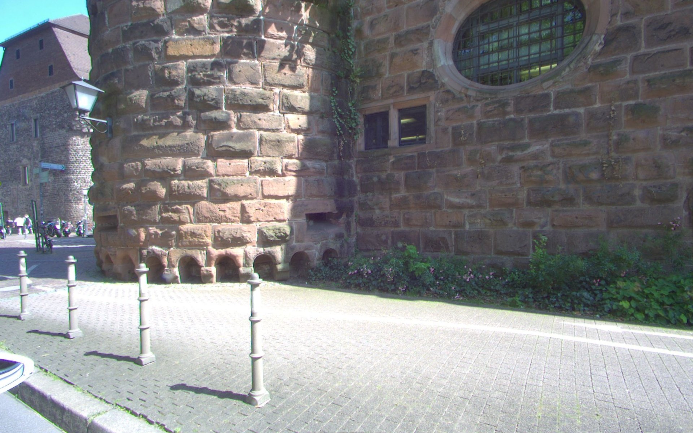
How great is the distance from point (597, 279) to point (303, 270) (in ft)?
17.2

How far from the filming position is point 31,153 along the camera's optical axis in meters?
38.1

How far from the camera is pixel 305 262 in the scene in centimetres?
753

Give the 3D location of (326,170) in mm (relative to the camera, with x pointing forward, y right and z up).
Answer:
(7479, -423, 1062)

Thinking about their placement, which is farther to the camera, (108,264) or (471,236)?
(108,264)

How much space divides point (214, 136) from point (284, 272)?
2.85 m

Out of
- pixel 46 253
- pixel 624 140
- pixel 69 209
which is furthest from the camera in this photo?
pixel 69 209

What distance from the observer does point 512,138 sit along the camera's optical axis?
6424 mm

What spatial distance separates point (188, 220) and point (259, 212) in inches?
52.5

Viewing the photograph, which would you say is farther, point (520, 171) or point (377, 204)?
point (377, 204)

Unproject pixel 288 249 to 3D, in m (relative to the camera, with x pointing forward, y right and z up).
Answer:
(7.09, -1.16, -0.52)

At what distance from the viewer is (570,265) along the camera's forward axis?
510 centimetres

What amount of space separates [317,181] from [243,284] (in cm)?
247

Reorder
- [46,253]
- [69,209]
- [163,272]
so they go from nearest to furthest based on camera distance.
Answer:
[163,272] < [46,253] < [69,209]

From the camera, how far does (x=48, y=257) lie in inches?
478

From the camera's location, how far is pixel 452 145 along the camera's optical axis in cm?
698

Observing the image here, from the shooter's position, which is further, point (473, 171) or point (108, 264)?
point (108, 264)

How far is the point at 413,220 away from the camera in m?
7.40

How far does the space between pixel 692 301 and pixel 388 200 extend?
16.2ft

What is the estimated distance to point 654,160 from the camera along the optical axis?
5421 mm

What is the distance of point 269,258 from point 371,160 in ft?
9.93

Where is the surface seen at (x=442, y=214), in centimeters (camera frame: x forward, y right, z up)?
(712, 192, 18)

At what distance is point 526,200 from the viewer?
635 cm
